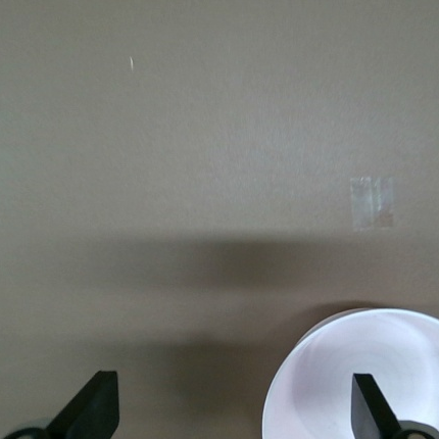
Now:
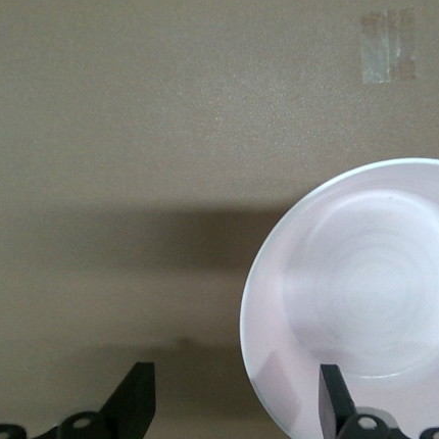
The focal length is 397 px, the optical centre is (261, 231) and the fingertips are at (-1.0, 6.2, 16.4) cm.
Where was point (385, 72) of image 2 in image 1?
[369, 221]
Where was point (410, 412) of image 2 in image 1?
out of view
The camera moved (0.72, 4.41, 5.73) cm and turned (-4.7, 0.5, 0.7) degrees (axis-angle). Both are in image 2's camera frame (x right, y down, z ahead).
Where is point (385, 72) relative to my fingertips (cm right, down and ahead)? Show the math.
Same point in image 1: (369, 221)
Lens distortion: small
Corrected for the turn = (369, 221) rotated by (4.7, -0.5, -0.7) degrees = (366, 187)
Parallax in y = 187 - 72 = 115 px
Pixels from centre = 187 - 231 = -44 px
Depth = (focal length · move down - pixels from centre · move ahead) / parallax = (397 · 4.41 - (-44) · 5.73) / 115 = (1750.77 - (-252.12)) / 115 = 2002.89 / 115 = 17.4 cm
Right of the camera = (x - centre x) · depth / focal length = (385 - 261) · 17.4 / 397 = 5.4 cm
Down from the camera = (y - centre y) · depth / focal length = (72 - 231) · 17.4 / 397 = -7.0 cm
From the fingertips = (right, down, depth) - fingertips = (5.4, -7.0, 17.4) - (-1.0, 6.2, 16.4) = (6.4, -13.2, 1.0) cm
Would closing now pinch that exact spot? no
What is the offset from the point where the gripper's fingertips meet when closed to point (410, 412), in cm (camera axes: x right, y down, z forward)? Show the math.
Same point in image 1: out of view, so can't triangulate
Estimated depth ≈ 17.7 cm
Right of the camera = (x - centre x) · depth / focal length = (410 - 261) · 17.7 / 397 = 6.6 cm
Down from the camera = (y - centre y) · depth / focal length = (412 - 231) · 17.7 / 397 = 8.1 cm
From the fingertips = (right, down, depth) - fingertips = (6.6, 8.1, 17.7) - (-1.0, 6.2, 16.4) = (7.6, 1.9, 1.3) cm
Would closing now pinch that exact spot? no
